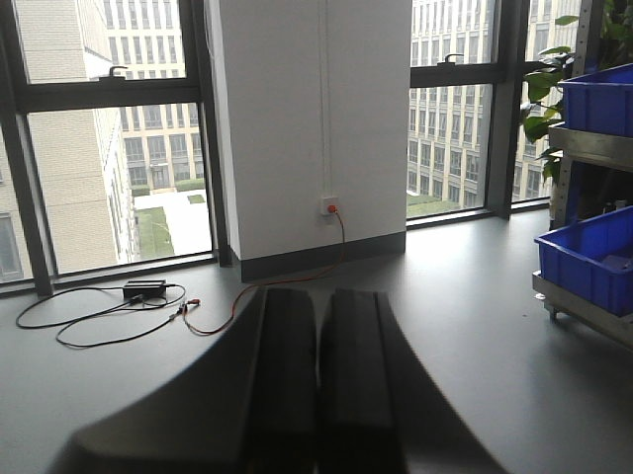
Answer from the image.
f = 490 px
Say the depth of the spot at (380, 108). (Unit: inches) around 98.2 in
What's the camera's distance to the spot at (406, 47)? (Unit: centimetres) around 247.4 cm
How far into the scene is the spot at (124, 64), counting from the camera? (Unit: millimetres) around 2283 mm
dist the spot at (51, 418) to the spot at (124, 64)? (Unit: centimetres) around 153.3 cm
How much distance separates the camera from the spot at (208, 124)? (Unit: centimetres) around 236.8 cm
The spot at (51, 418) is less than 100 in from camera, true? yes
